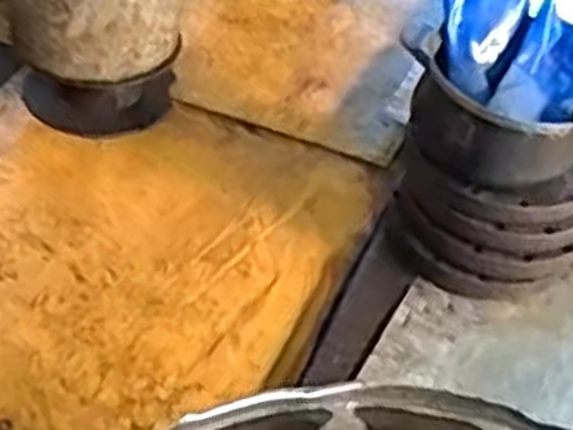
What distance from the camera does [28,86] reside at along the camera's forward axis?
1632mm

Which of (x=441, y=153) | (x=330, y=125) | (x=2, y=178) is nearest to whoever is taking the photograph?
(x=441, y=153)

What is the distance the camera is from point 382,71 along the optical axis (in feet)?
5.791

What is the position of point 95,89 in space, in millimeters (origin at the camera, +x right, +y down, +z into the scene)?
(-300, -198, 1555)

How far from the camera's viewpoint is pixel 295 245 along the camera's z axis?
1460mm

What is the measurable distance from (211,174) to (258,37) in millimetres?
405

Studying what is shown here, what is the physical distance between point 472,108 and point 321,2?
0.775 metres

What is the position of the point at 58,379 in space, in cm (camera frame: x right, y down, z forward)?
(-28.9, 20.8, 123.3)

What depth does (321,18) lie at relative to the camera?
75.75 inches

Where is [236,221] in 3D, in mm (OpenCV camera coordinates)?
(-75, 10, 1479)

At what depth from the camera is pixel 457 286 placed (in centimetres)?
137.6

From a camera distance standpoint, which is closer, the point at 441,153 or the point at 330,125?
the point at 441,153

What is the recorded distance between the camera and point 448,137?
1.285 m

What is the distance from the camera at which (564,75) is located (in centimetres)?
134.0

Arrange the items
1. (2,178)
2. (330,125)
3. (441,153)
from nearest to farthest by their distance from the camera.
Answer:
(441,153), (2,178), (330,125)

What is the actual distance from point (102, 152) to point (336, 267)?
421 mm

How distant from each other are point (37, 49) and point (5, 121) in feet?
0.536

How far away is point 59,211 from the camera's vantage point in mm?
1450

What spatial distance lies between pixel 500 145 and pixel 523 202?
8.9 cm

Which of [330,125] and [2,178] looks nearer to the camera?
[2,178]

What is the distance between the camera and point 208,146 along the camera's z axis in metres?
1.601

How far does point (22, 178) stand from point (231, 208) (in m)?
0.322

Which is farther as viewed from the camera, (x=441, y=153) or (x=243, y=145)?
(x=243, y=145)
